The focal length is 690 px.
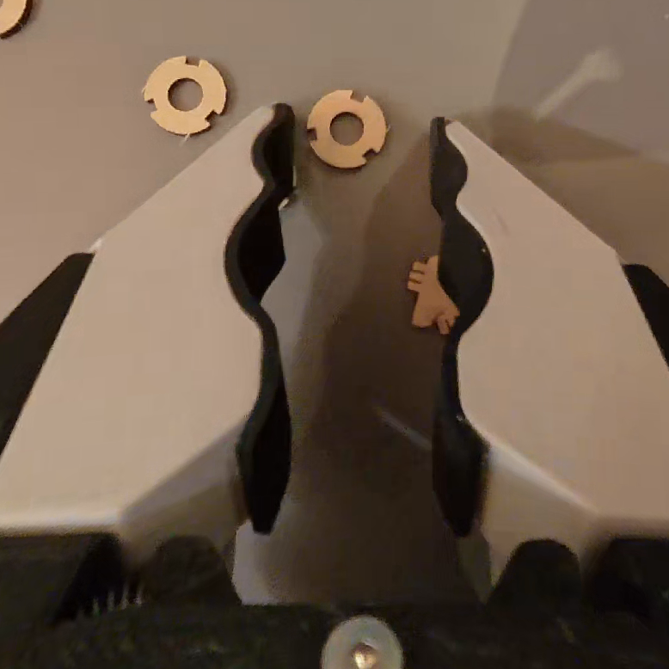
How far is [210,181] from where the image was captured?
0.357 feet

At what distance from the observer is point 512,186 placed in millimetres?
106

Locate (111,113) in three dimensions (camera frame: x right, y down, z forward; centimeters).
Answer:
(-4.8, -5.0, 14.7)

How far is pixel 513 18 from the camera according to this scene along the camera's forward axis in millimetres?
147

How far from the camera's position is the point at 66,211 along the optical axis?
149 mm

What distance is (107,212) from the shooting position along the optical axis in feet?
0.488

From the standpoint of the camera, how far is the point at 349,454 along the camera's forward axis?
153 mm

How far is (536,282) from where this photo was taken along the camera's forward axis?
90 mm

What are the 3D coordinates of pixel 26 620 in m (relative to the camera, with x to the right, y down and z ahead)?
(-0.024, 0.022, 0.064)

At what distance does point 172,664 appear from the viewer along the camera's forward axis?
0.057 meters

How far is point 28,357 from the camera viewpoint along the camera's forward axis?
3.30 inches
